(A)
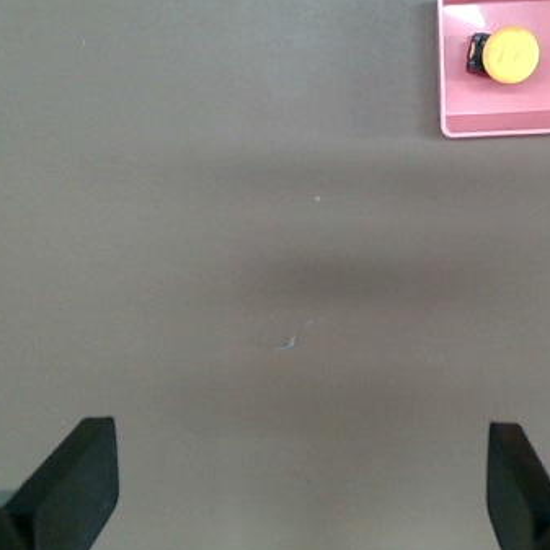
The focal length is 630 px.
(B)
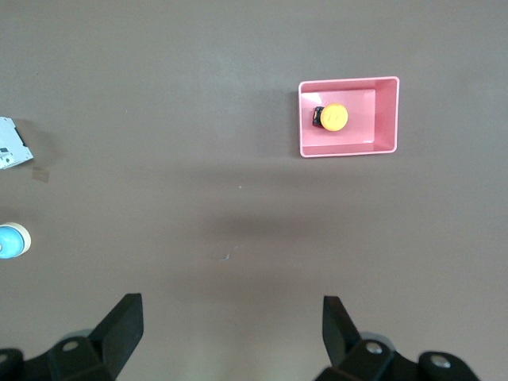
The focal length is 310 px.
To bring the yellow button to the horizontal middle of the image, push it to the left.
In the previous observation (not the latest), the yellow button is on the right.
